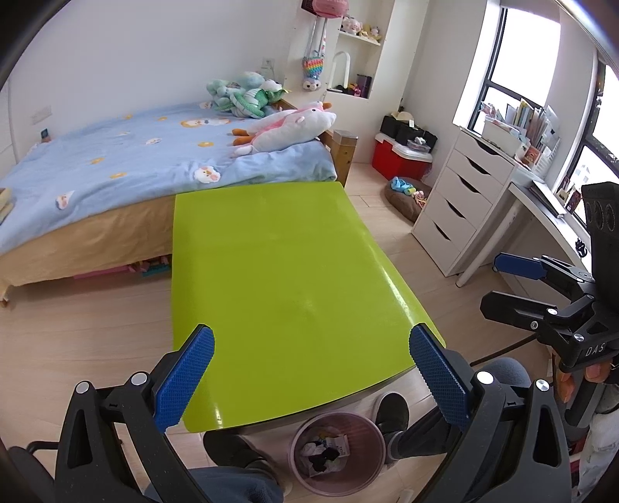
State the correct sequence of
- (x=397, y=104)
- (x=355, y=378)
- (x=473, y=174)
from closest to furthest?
(x=355, y=378)
(x=473, y=174)
(x=397, y=104)

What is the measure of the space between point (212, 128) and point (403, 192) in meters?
1.193

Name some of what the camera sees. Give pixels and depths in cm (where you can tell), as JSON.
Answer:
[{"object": "blue quilt", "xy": [116, 163]}, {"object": "lime-green table", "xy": [279, 271], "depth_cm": 45.1}, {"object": "red box", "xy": [395, 159], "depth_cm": 159.0}, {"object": "pink translucent waste bin", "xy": [299, 437]}, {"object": "brown pet cushion", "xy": [406, 197], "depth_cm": 139.7}]

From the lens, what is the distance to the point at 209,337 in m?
0.101

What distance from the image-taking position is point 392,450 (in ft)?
1.427

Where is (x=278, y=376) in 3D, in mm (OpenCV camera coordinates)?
(-50, 166, 316)

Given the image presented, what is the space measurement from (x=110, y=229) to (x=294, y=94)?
135.4 centimetres

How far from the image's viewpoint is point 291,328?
37.5 centimetres

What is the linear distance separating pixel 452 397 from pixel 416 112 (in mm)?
2133

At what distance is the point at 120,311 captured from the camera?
0.671 metres

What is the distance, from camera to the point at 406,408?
603 millimetres

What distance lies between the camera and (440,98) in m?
1.298

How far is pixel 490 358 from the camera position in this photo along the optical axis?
67.4 centimetres

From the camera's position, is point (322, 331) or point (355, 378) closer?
point (355, 378)

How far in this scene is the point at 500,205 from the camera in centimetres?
75.5

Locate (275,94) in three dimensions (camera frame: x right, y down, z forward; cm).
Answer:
(-21.0, -95.7, 110.7)

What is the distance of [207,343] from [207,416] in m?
0.252

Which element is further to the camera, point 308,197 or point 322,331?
point 308,197
